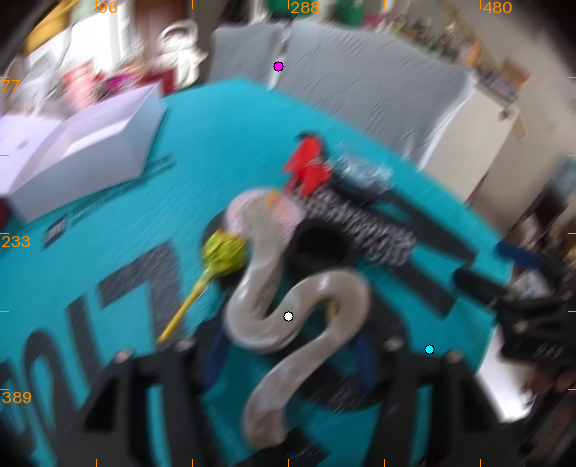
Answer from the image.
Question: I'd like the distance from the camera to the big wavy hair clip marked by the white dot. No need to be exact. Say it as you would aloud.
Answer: nine centimetres

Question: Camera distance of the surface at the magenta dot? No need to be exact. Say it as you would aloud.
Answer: fifty-four centimetres

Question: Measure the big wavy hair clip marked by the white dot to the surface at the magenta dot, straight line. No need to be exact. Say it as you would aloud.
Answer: seventy-four centimetres

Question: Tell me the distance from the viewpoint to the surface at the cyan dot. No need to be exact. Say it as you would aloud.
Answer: eleven centimetres

